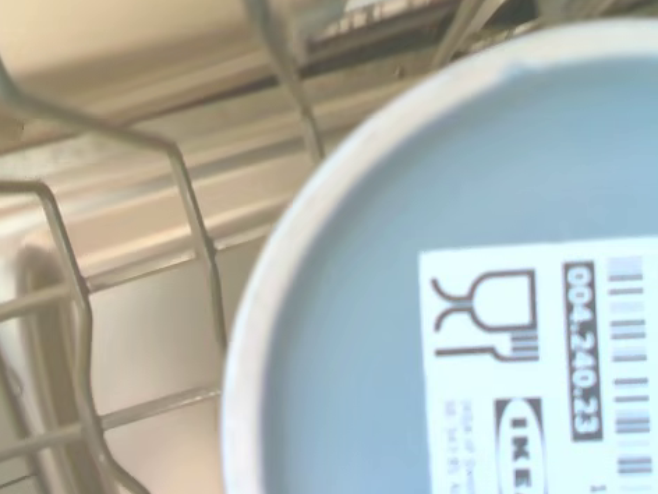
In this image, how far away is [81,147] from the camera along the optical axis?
454 millimetres

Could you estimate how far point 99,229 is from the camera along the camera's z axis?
450 millimetres

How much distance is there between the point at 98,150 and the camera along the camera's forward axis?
1.485 ft

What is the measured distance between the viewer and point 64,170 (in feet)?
1.470

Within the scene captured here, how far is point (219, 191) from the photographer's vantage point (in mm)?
451

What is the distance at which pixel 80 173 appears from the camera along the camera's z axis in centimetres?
44.7

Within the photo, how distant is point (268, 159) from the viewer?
44.7cm

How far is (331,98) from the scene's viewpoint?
0.460 m
